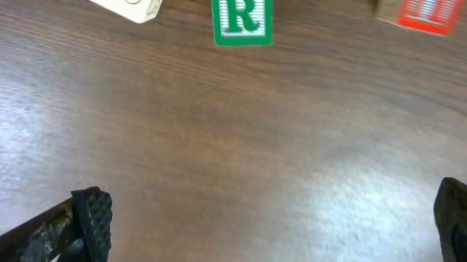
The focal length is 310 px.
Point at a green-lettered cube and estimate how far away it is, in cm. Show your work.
Pixel: (242, 7)
Opposite edges: (213, 16), (272, 15)
Apparent size = sqrt((272 - 213)**2 + (16 - 15)**2) = 59 px
True size ~ 3.0 cm
Depth = focal length * true size / apparent size = 310 * 3.0 / 59 = 15.8 cm
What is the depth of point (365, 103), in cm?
21.2
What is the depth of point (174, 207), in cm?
23.7
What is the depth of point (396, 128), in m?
0.219
